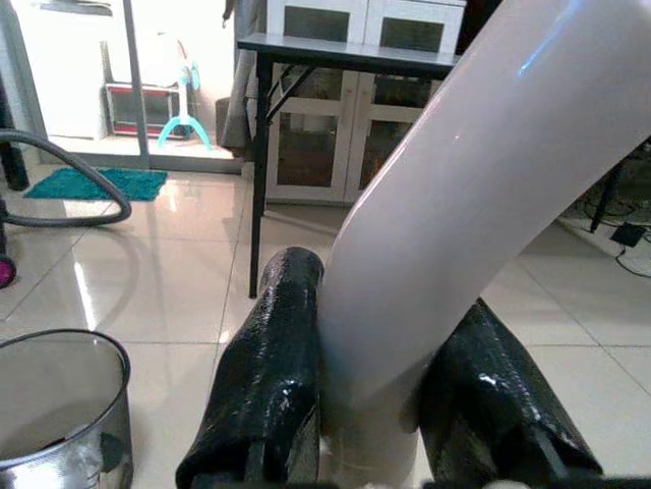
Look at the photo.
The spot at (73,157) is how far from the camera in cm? 113.8 centimetres
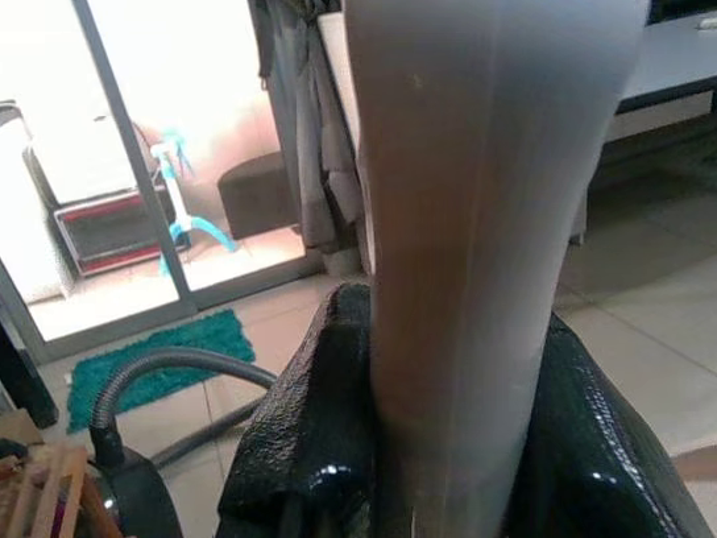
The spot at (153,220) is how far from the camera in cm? 145.4 centimetres
